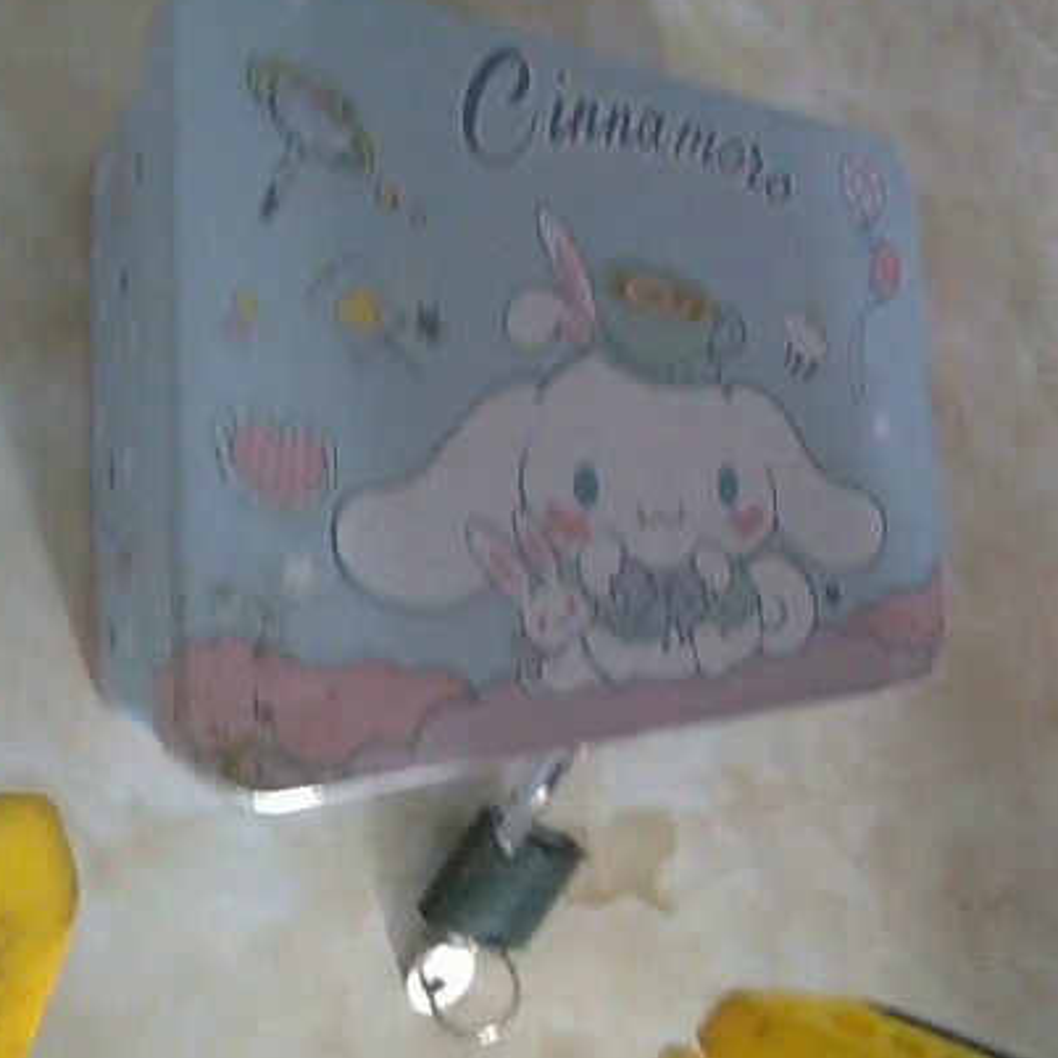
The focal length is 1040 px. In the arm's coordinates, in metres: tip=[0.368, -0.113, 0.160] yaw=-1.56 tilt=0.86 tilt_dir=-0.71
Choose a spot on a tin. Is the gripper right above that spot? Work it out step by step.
Tin: at (517, 364)
Going straight down, the gripper lands at: (282, 769)
Offset right in the image ≈ 0.039 m
Offset up in the image ≈ 0.067 m
Image right, in the arm's axes = (cos(yaw), sin(yaw)) = (cos(-1.56), sin(-1.56)) = (0.011, -1.000)
Image up, in the arm's axes = (-sin(yaw), cos(yaw)) = (1.000, 0.011)
Move = offset right × image right + offset up × image up = 0.039 × (0.011, -1.000) + 0.067 × (1.000, 0.011) = (0.067, -0.038) m
Goal = tip + move = (0.368, -0.113) + (0.067, -0.038) = (0.435, -0.151) m
Distance to move = √(0.067² + (-0.038)²) = 0.077 m
Lined up (within 0.02 m)? 0.077 ≥ 0.02, so no
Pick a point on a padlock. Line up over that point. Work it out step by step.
Padlock: at (501, 877)
Going straight down, the gripper lands at: (282, 769)
Offset right in the image ≈ 0.074 m
Offset up in the image ≈ -0.034 m
Image right, in the arm's axes = (cos(yaw), sin(yaw)) = (cos(-1.56), sin(-1.56)) = (0.011, -1.000)
Image up, in the arm's axes = (-sin(yaw), cos(yaw)) = (1.000, 0.011)
Move = offset right × image right + offset up × image up = 0.074 × (0.011, -1.000) + (-0.034) × (1.000, 0.011) = (-0.033, -0.074) m
Goal = tip + move = (0.368, -0.113) + (-0.033, -0.074) = (0.335, -0.187) m
Distance to move = √((-0.033)² + (-0.074)²) = 0.081 m
Lined up before moving (within 0.02 m)? 0.081 ≥ 0.02, so no
